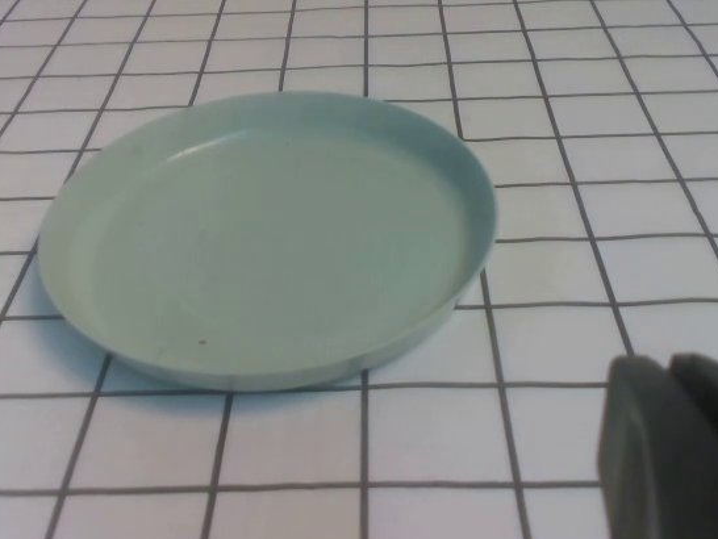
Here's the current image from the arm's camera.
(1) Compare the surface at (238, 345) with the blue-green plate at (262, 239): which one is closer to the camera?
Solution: The surface at (238, 345)
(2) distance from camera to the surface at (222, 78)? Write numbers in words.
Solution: Forty-nine centimetres
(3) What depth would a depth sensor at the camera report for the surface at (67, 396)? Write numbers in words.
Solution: Thirty centimetres
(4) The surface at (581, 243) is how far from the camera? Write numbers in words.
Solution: Thirty-five centimetres
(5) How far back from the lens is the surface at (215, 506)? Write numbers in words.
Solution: Twenty-six centimetres
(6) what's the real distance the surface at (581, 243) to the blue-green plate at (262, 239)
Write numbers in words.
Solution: Fourteen centimetres
